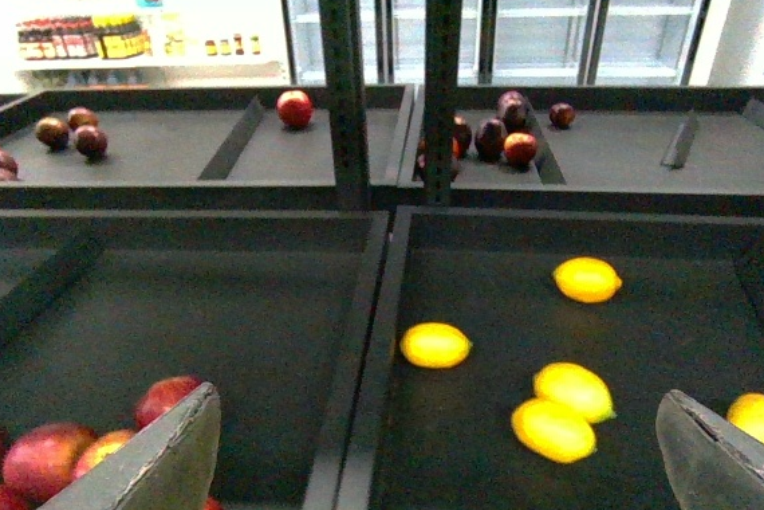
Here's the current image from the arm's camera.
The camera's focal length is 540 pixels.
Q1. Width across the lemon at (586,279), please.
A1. 96 mm

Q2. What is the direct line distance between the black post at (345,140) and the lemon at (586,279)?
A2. 421 mm

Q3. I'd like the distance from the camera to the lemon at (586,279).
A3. 783 mm

